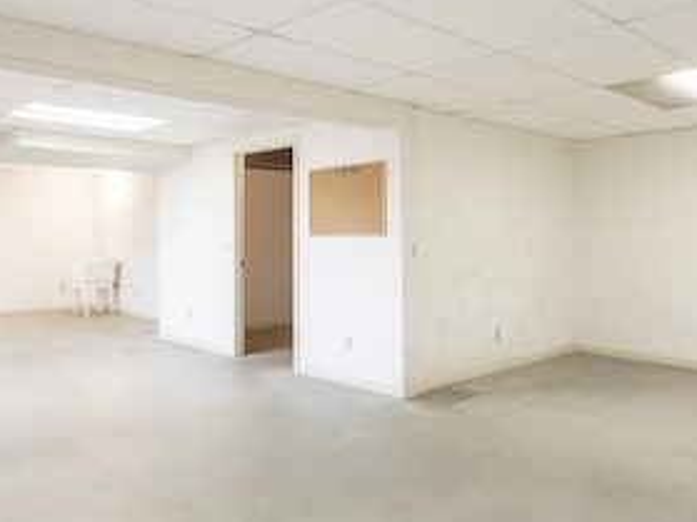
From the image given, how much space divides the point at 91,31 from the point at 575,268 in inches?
220

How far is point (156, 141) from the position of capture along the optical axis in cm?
715

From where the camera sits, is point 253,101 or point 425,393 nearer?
point 253,101

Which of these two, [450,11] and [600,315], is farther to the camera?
[600,315]

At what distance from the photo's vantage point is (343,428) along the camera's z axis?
14.2 feet

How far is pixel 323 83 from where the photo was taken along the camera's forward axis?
417 cm

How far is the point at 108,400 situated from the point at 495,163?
396 centimetres

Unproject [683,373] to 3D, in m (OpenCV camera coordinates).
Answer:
(3.15, 1.04, 5.99)

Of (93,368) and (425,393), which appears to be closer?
(425,393)

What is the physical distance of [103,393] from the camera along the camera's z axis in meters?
5.31

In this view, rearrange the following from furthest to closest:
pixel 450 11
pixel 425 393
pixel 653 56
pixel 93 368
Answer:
pixel 93 368 → pixel 425 393 → pixel 653 56 → pixel 450 11

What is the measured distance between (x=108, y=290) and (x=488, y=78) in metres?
8.31

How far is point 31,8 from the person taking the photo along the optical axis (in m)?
2.71

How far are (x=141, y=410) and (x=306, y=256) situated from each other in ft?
6.65

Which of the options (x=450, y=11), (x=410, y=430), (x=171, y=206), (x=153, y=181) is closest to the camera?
(x=450, y=11)

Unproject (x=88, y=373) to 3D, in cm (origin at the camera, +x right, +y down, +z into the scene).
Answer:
(-247, 105, 607)

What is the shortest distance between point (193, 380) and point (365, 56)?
11.5 ft

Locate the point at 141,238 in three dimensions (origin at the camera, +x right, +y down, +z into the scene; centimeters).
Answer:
(-328, -38, 999)

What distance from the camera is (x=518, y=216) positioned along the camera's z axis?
6182 millimetres

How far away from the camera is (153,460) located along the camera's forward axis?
12.3 feet

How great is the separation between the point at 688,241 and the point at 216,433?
4848 millimetres

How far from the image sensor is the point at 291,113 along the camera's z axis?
4.20 meters

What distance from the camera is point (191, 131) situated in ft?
21.0
